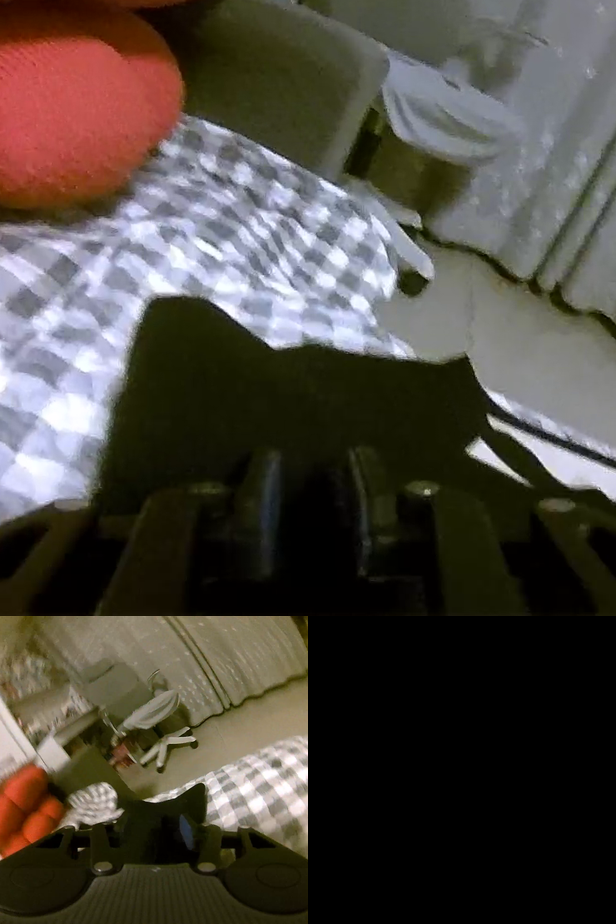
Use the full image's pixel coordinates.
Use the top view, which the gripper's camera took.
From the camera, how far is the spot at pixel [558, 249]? Around 1643 millimetres
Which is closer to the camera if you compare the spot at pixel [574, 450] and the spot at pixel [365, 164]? The spot at pixel [574, 450]
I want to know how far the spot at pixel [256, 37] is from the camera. Around 452 millimetres
